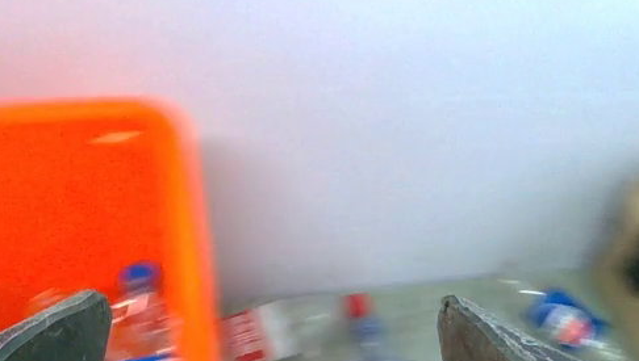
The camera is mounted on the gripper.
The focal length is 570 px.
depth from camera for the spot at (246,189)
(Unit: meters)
approximately 0.619 m

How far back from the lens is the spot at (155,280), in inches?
approximately 19.1 in

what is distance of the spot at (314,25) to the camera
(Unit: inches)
approximately 19.9 in

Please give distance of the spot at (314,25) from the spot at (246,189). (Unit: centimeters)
approximately 19.8 cm

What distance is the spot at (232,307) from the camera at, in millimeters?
approximately 727 mm

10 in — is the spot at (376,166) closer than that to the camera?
no

